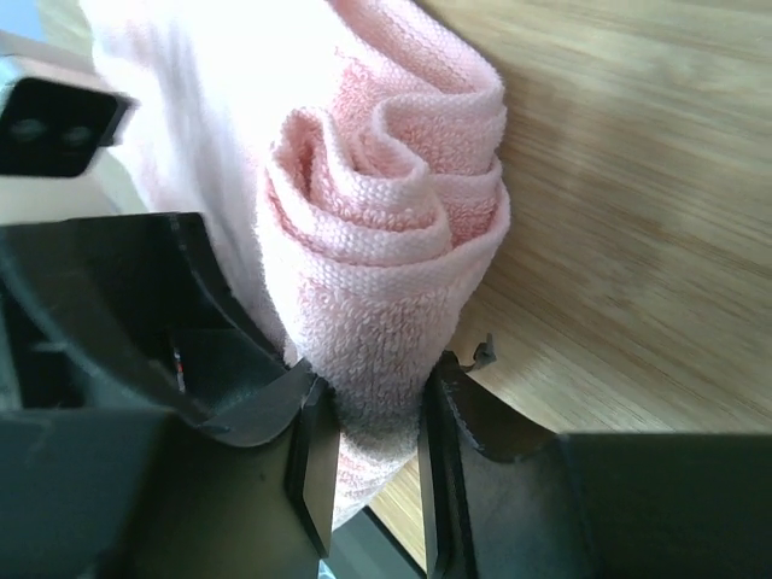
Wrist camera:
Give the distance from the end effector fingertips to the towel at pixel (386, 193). 6.5 centimetres
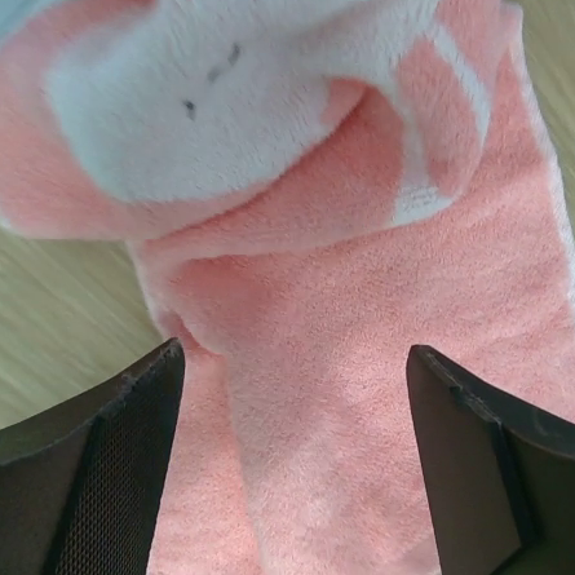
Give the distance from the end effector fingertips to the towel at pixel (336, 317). 4.0 centimetres
